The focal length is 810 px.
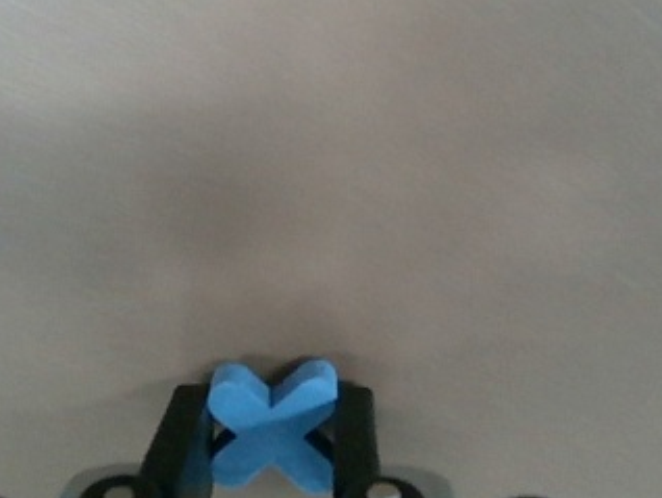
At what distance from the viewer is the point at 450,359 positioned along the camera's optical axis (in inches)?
6.32

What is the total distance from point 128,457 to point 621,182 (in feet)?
0.366

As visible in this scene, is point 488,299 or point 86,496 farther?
point 488,299

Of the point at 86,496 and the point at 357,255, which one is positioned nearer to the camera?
the point at 86,496

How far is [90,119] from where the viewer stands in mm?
149

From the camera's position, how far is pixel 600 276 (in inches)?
6.07

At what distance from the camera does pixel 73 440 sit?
0.555 ft

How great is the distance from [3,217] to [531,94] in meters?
0.103

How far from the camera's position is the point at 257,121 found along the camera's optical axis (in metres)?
0.148

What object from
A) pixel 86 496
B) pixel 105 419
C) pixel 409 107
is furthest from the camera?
pixel 105 419

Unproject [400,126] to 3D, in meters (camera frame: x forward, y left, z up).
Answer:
(0.147, -0.013, 0.023)

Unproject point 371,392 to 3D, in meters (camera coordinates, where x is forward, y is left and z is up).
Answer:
(0.162, -0.008, -0.028)

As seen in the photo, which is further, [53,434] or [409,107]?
[53,434]

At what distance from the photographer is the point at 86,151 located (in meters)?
0.151

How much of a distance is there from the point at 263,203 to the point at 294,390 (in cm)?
3.5

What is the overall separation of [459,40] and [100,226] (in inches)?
2.99

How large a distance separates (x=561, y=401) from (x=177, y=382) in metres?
0.076

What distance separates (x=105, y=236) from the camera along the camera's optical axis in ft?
0.511

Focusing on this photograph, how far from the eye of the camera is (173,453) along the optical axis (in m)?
0.138

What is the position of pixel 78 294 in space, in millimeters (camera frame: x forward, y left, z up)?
(160, 50, -9)

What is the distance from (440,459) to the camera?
16.7 centimetres

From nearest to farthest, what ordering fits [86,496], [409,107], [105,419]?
[86,496], [409,107], [105,419]
